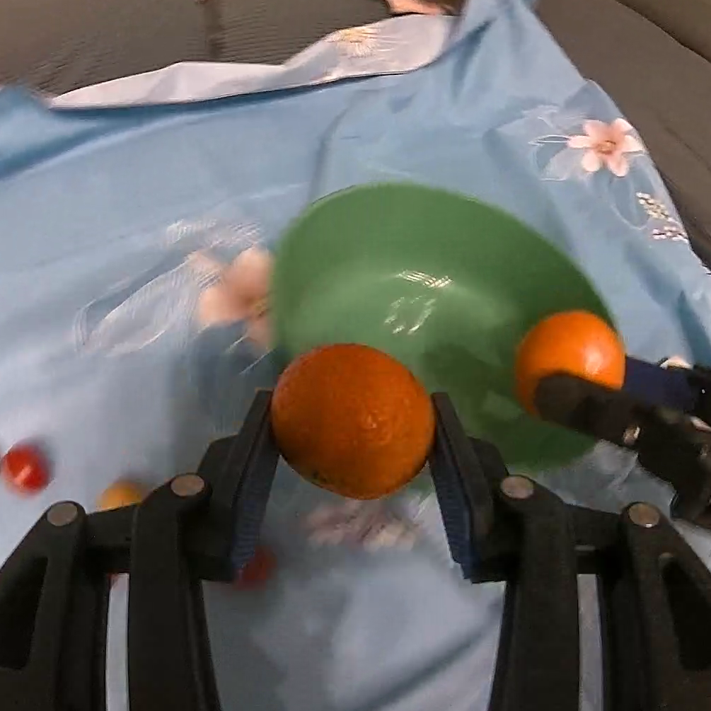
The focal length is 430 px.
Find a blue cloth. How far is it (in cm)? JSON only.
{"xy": [16, 262], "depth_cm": 26.7}
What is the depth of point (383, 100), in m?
0.48
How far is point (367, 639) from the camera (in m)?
0.15
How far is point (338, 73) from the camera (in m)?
0.51
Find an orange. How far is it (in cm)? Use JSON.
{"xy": [350, 414], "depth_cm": 9.2}
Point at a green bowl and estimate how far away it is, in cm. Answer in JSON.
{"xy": [441, 281], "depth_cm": 32.6}
